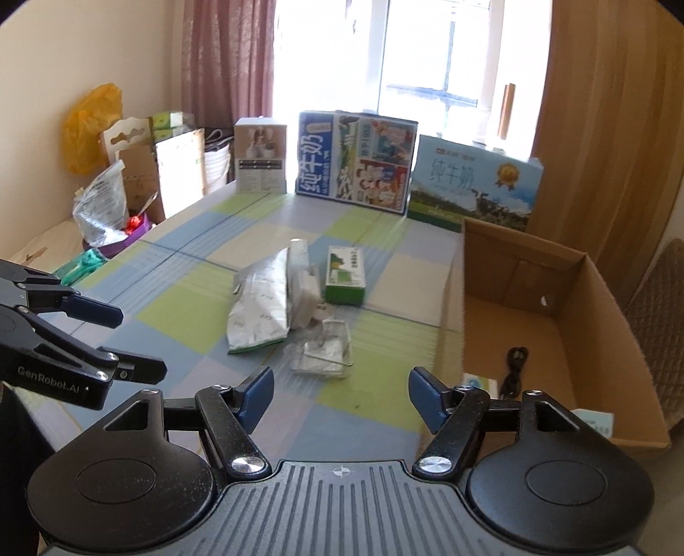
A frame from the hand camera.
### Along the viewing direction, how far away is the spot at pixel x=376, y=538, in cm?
3.7 centimeters

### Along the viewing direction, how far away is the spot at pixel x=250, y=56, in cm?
125.0 centimeters

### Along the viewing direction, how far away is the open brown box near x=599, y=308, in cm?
30.3 centimeters

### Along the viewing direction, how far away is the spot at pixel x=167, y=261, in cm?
48.5 centimeters

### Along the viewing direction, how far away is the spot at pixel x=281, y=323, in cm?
34.5 centimeters

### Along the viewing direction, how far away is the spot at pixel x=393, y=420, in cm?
29.3 centimeters

